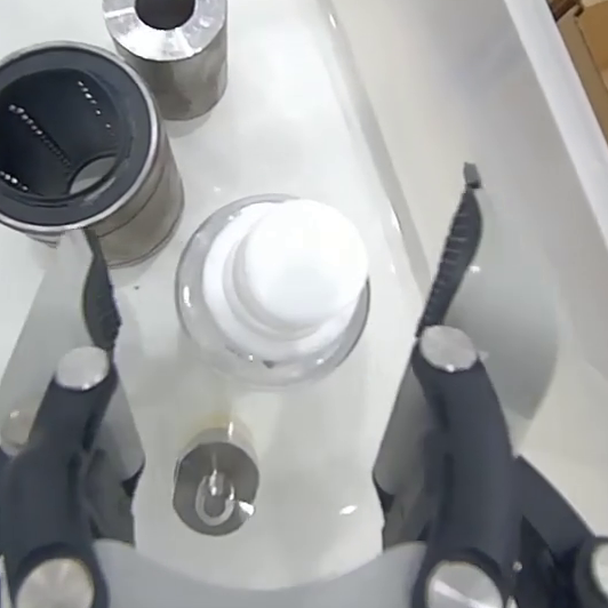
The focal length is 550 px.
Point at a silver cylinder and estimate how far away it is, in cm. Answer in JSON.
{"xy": [162, 2], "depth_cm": 16.9}
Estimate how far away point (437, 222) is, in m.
0.198
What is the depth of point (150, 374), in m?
0.195
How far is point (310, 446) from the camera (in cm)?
19.4
